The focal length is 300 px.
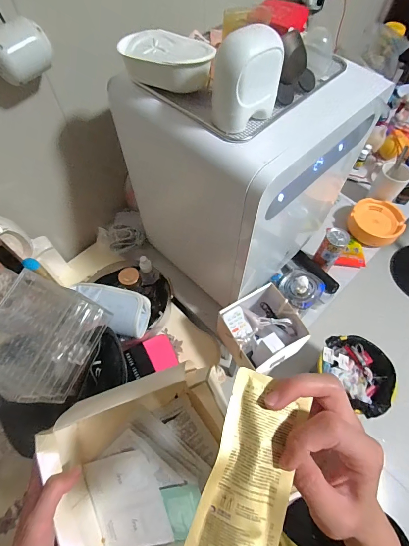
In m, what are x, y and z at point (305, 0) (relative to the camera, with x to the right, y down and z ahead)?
(0.273, -0.736, 0.813)

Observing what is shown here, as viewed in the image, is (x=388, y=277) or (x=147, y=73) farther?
(x=388, y=277)

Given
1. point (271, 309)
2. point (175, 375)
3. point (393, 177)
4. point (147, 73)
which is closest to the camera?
point (175, 375)

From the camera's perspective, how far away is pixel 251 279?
25.57 inches

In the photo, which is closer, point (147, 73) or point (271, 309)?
point (147, 73)

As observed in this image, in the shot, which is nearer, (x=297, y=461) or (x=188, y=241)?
(x=297, y=461)

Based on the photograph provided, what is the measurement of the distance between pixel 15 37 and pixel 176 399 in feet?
1.807

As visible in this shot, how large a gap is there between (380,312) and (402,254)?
34.8 centimetres

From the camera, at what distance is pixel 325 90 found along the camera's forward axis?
431 mm

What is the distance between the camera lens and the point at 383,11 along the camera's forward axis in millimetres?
1183

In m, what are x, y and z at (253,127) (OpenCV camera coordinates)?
(0.065, -0.192, 0.396)

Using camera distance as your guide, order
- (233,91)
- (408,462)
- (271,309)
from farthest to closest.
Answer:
(408,462) > (271,309) > (233,91)

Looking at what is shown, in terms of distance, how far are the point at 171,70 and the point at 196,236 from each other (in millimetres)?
377

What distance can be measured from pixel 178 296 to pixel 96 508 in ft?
1.499

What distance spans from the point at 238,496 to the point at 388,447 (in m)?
1.962

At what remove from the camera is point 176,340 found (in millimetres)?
699

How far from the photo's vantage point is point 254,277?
65.5 cm

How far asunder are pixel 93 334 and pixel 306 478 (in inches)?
18.30

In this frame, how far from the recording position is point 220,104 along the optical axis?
0.366m

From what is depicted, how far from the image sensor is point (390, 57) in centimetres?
95.9

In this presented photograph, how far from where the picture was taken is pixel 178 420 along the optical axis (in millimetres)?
349

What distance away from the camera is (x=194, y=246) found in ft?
2.390

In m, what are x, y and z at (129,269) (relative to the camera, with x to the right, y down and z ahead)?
(-0.177, -0.009, 0.709)
